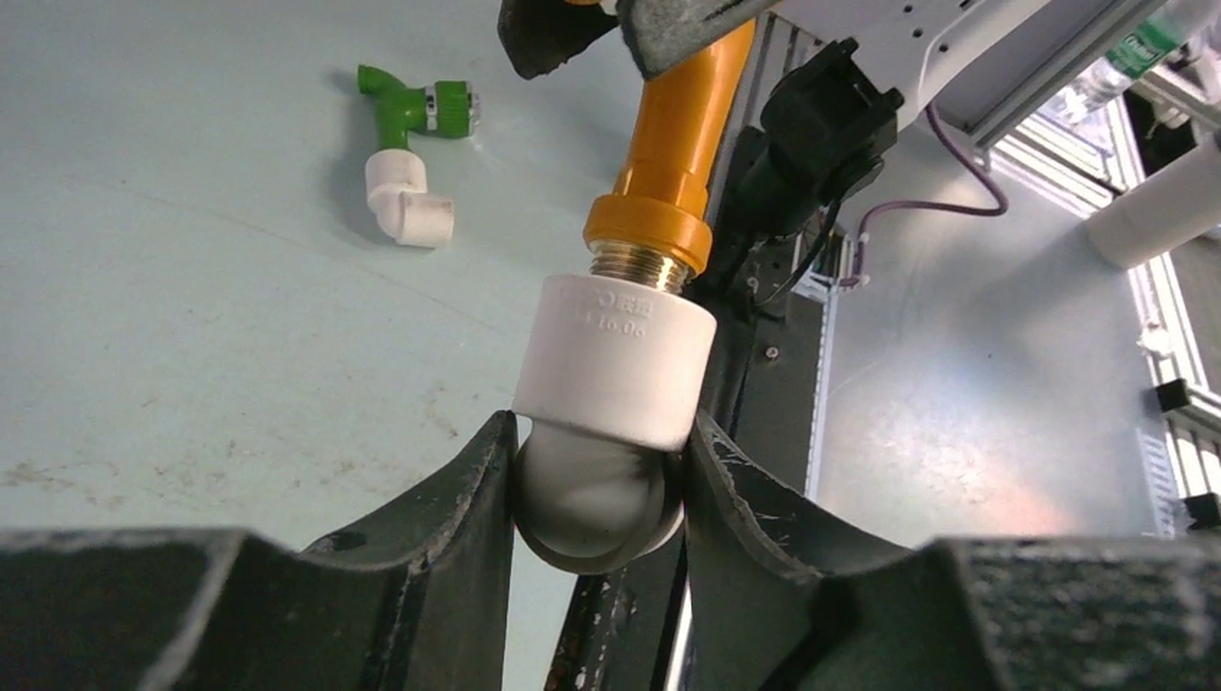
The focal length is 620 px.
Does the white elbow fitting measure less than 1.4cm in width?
No.
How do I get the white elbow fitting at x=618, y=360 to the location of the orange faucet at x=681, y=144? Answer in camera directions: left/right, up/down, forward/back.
Right 1.3cm / up 4.4cm / forward 1.0cm.
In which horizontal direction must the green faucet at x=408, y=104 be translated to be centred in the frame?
Right.
